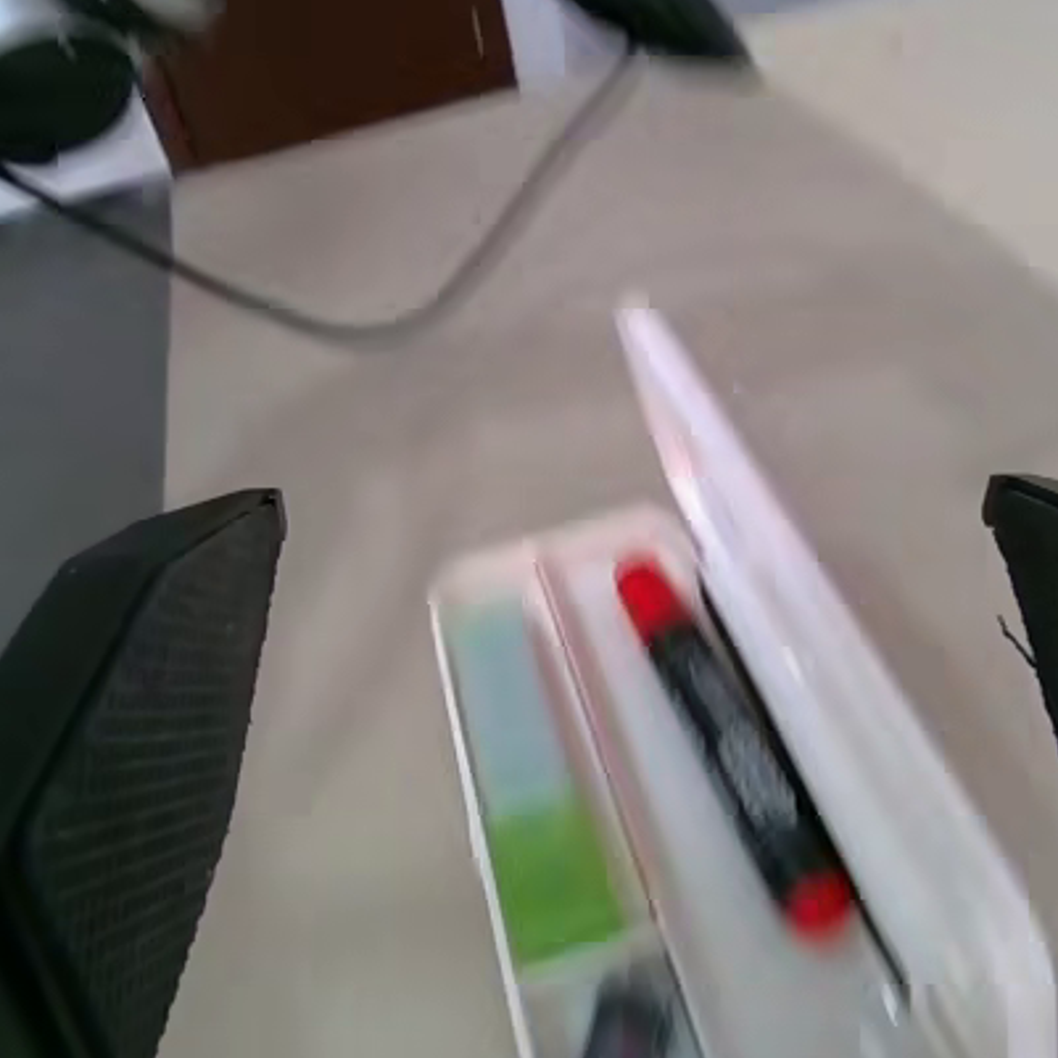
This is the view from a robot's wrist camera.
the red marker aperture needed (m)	0.020
